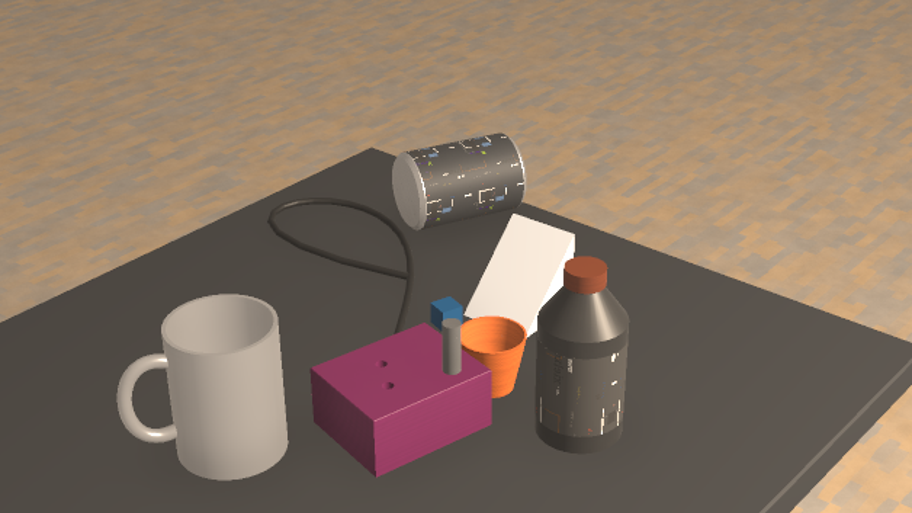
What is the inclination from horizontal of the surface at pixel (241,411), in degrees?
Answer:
90
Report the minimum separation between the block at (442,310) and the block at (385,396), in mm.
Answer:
62
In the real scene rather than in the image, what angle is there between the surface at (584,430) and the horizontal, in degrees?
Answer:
90
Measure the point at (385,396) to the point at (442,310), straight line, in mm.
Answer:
170
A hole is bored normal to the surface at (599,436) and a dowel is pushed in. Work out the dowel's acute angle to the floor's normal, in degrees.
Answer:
89
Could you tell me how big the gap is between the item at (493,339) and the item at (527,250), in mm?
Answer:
53
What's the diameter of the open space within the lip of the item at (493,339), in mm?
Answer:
49
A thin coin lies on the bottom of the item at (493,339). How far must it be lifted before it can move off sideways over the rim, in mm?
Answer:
44
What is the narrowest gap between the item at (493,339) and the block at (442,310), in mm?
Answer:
63
